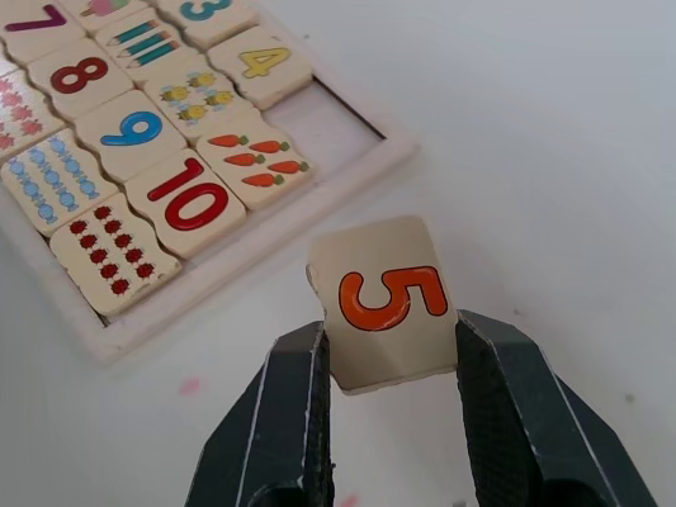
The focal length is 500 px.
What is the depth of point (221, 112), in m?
0.176
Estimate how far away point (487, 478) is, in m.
0.077
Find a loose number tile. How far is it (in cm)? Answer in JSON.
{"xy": [386, 301], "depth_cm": 9.9}
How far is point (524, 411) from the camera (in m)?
0.066
